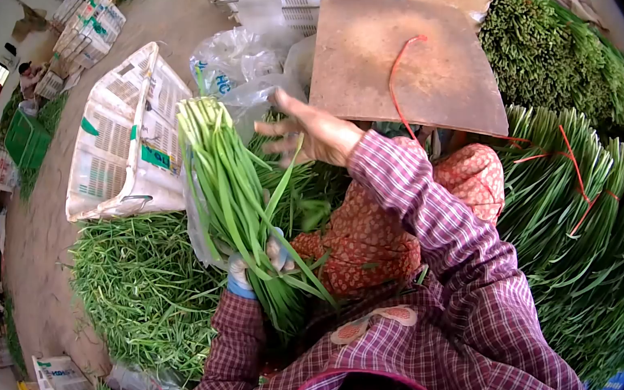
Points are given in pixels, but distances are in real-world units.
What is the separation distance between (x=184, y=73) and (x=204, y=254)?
984 millimetres

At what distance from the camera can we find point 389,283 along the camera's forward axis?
38.2cm

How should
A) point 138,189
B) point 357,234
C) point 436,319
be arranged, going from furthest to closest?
1. point 138,189
2. point 357,234
3. point 436,319

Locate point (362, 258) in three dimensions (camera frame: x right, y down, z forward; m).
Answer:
(0.083, 0.101, 0.387)

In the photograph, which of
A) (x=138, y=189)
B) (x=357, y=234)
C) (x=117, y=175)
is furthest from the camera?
(x=117, y=175)

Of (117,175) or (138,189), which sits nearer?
(138,189)

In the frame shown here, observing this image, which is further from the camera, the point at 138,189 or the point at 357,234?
the point at 138,189

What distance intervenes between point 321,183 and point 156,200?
0.53 meters

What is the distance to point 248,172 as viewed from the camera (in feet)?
1.02

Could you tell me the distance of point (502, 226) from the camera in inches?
18.03

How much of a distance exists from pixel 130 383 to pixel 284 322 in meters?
0.78

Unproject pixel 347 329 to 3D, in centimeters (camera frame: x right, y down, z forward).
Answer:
(4.8, 16.7, 27.7)

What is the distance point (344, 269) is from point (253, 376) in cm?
24.6

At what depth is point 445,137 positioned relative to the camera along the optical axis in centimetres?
72.5

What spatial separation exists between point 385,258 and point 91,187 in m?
1.13

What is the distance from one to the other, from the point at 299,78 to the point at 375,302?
661 mm

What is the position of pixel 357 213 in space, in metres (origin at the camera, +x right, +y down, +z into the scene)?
(0.079, 0.032, 0.431)

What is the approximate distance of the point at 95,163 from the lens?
79.1 centimetres

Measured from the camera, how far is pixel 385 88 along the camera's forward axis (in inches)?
17.21

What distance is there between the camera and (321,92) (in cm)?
46.0

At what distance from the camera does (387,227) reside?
1.258 ft

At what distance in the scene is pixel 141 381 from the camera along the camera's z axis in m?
0.54
